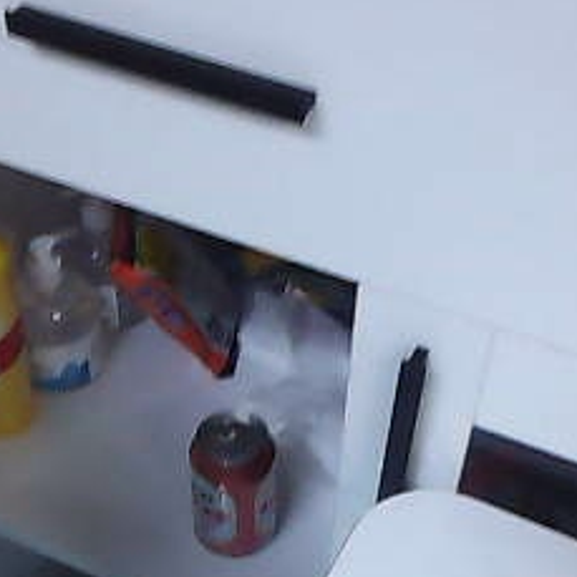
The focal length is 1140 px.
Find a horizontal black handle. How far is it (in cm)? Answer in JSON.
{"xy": [84, 41], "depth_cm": 50.4}
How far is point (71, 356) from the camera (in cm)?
102.1
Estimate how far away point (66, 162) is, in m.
0.583
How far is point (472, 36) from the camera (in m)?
0.433
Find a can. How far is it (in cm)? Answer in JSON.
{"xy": [230, 452], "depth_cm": 87.8}
